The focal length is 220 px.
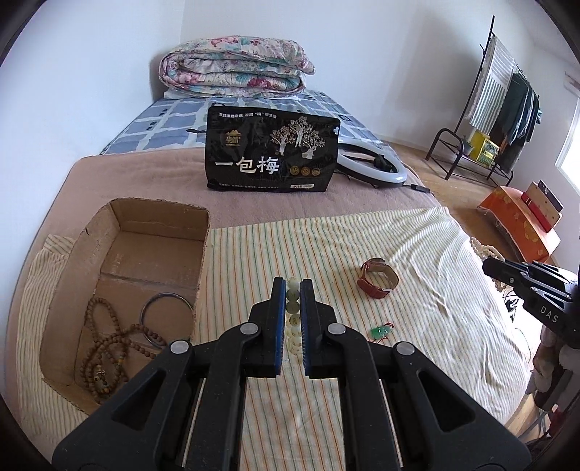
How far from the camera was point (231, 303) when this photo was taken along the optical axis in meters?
0.246

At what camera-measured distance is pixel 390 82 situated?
1.371 metres

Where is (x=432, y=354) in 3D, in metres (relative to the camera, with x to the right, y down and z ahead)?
(0.197, 0.176, 0.229)

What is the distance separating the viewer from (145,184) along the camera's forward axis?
1.191 ft

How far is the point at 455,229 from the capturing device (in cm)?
44.3

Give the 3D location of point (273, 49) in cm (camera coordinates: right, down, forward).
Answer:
(-7.8, -80.4, 75.9)

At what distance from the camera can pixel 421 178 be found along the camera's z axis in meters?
1.392

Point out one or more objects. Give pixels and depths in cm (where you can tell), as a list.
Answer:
- small green pendant [381,330]: 24.8 cm
- folded quilt [236,69]: 81.6 cm
- brown bead necklace [105,344]
- metal bangle [164,315]
- open cardboard box [119,253]: 24.2 cm
- black snack bag [272,152]: 37.1 cm

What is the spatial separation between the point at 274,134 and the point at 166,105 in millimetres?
771

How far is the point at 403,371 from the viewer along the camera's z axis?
0.054 metres

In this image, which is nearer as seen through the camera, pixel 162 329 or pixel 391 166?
pixel 162 329

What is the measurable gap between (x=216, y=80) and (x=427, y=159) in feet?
6.046

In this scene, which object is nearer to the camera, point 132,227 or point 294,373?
point 294,373

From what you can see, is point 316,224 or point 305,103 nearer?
point 316,224

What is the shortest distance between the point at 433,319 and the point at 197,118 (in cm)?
83.9

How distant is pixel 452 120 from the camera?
5.327 ft

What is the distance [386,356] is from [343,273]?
0.243 m

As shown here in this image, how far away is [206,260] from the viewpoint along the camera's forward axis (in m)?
0.228
